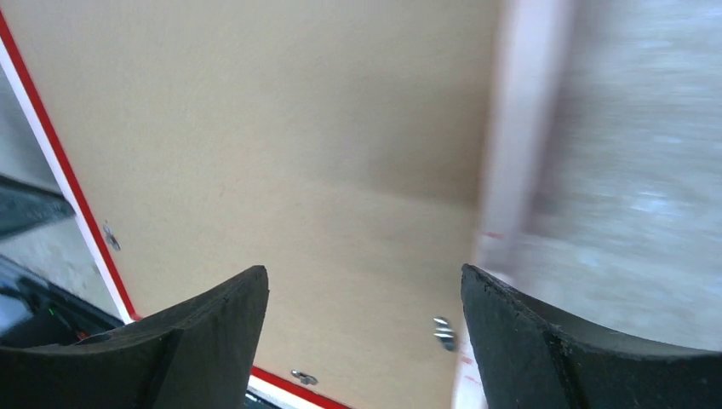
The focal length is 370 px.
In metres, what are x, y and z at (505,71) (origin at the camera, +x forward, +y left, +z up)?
(0.137, -0.051, 0.052)

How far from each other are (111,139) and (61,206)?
0.282 ft

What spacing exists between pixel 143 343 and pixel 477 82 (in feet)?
0.44

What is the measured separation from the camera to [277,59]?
0.18 meters

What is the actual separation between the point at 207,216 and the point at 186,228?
1.22 inches

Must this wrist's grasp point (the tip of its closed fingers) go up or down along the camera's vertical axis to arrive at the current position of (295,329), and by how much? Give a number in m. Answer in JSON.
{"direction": "down", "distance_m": 0.063}

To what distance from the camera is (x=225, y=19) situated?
0.584 ft

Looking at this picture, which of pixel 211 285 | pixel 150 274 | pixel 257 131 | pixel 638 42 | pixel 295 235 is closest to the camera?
pixel 638 42

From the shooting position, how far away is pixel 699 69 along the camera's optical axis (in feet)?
0.37

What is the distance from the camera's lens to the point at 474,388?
19.7 centimetres

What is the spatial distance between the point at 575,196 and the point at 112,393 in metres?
0.16

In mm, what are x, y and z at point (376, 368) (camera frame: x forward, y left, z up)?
(254, -6, -109)

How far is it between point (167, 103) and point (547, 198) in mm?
216

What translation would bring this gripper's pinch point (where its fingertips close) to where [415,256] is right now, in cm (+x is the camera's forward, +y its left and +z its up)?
(4.6, -2.7, 0.2)

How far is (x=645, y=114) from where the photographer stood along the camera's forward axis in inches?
4.92

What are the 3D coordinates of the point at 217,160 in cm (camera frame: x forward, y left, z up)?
(22.6, 9.2, 3.0)

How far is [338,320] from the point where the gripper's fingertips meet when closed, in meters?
0.11

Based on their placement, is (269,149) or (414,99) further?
(269,149)

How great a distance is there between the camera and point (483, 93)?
14.4cm

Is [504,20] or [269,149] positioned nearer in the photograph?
[504,20]

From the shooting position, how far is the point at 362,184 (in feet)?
0.62

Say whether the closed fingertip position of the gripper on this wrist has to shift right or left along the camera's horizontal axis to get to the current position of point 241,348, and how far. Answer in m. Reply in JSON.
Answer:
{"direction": "left", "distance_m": 0.038}

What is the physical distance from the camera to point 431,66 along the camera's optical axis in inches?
5.82

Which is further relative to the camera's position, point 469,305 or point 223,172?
point 223,172

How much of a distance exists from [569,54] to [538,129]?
0.03 meters

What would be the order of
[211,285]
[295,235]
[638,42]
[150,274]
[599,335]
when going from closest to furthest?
[599,335] → [638,42] → [295,235] → [211,285] → [150,274]

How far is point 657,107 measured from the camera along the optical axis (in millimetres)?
123
